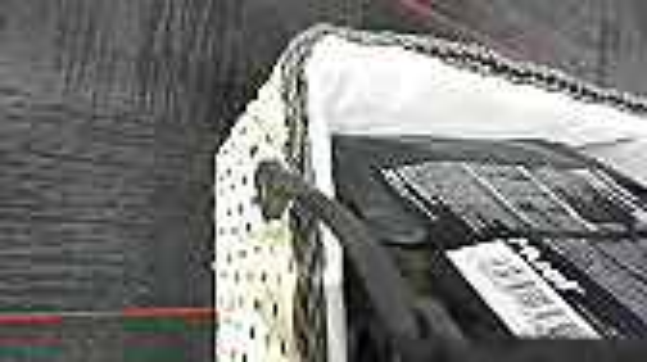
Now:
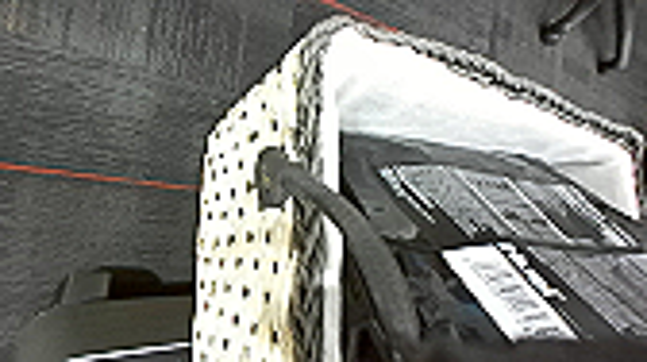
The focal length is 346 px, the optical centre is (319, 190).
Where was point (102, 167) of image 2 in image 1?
[58, 298]
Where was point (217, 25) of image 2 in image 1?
[253, 40]
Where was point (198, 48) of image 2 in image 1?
[223, 78]
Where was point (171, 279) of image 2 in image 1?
out of view
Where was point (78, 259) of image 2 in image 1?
out of view
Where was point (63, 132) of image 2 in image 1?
out of view
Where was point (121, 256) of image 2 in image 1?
out of view
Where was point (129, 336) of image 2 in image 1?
out of view
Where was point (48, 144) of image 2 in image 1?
out of view
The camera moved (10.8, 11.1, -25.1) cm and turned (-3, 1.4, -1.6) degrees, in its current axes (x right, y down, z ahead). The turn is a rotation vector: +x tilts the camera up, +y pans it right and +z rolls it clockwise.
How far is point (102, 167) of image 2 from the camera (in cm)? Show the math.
Match in image 1: (58, 298)
Lens distortion: small
Without the rotation = (58, 298) rotated by (3, -1.4, 1.6) degrees = (46, 273)
Parallax in y = 273 − 167 = 106 px
Pixels from centre = 273 − 190 = 83 px
Depth = (focal length × move down − pixels from centre × move ahead) ÷ parallax = (346 × 11.1 − 83 × (-25.1)) ÷ 106 = (3840.6 − (-2083.3)) ÷ 106 = 5923.9 ÷ 106 = 55.9 cm
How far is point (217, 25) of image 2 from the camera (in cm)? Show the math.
Match in image 1: (253, 40)
Lens distortion: small
Without the rotation = (253, 40) rotated by (3, -1.4, 1.6) degrees = (247, 15)
Parallax in x = 247 − 217 = 30 px
Pixels from centre = 247 − 319 = -72 px
Depth = (focal length × move right − pixels from centre × move ahead) ÷ parallax = (346 × 10.8 − (-72) × (-25.1)) ÷ 30 = (3736.8 − 1807.2) ÷ 30 = 1929.6 ÷ 30 = 64.3 cm
